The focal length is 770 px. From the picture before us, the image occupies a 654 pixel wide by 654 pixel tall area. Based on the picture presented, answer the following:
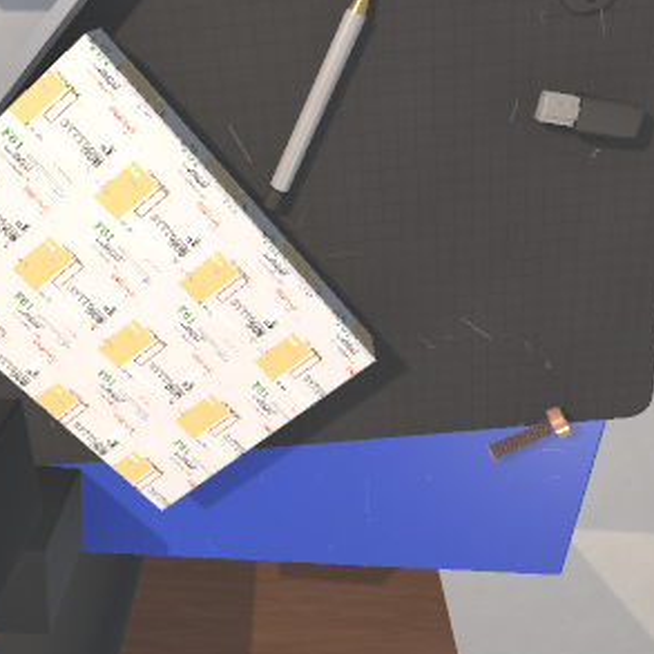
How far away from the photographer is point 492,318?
376 millimetres

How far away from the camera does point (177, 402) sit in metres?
0.36

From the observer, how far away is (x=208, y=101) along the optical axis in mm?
326

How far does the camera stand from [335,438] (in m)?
0.40

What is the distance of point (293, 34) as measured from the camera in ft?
1.04

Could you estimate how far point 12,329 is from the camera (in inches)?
13.41

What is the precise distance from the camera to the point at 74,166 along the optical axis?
310 millimetres

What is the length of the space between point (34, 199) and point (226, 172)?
0.08 meters

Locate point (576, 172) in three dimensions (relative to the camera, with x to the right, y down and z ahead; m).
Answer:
(0.112, -0.069, 0.346)

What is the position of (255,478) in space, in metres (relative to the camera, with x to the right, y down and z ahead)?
(-0.039, 0.082, 0.414)

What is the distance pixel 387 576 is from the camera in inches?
30.90
